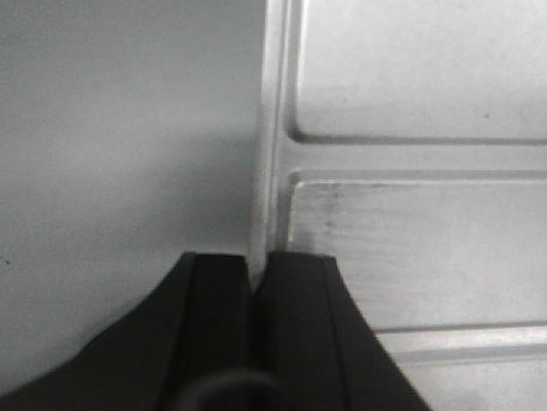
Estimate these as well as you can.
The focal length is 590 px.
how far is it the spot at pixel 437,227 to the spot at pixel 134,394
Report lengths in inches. 3.8 in.
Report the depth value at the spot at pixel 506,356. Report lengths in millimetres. 159 mm.
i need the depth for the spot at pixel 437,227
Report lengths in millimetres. 145 mm.
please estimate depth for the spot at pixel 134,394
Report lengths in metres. 0.067 m.
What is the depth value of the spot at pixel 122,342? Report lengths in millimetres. 80 mm.
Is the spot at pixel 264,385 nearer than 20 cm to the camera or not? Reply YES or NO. YES.
